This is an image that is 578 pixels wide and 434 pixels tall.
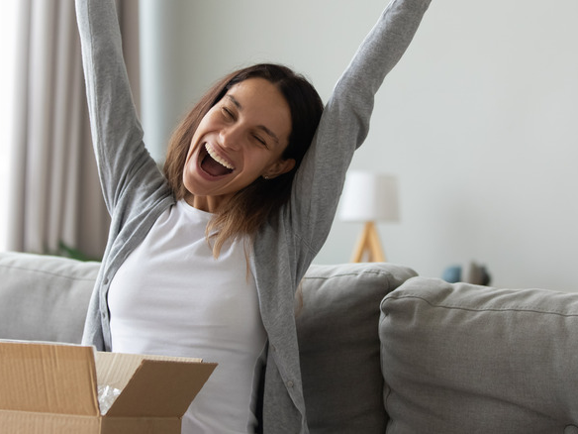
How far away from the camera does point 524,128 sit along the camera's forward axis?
3471 millimetres

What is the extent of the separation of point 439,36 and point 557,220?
1002mm

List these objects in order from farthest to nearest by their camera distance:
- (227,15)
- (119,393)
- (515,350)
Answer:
1. (227,15)
2. (515,350)
3. (119,393)

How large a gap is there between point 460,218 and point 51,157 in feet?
6.49

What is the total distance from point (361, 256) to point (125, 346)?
7.61 feet

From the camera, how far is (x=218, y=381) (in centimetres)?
128

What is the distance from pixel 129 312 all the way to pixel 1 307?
57 cm

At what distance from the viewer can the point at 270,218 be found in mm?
1383

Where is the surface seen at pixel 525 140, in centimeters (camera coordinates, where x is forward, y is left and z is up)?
(347, -101, 33)

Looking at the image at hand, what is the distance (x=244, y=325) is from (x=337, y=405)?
0.22m

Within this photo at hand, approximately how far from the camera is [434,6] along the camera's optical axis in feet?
12.2

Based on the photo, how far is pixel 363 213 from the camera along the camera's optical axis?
11.3 feet

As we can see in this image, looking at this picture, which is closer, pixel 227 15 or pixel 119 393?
pixel 119 393

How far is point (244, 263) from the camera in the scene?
1310 mm

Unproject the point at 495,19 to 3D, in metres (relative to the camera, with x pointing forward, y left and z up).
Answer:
(3.56, -0.91, 0.87)

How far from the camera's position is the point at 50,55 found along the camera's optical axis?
3.82 metres

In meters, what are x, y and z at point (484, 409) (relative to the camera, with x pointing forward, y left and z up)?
(1.22, -0.30, -0.29)

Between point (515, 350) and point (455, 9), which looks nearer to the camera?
point (515, 350)

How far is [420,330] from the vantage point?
128cm

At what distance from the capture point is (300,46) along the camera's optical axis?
4.11m

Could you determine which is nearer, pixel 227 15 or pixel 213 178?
pixel 213 178

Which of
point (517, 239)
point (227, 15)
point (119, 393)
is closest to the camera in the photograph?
point (119, 393)

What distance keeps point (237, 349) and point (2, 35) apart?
2.95 m
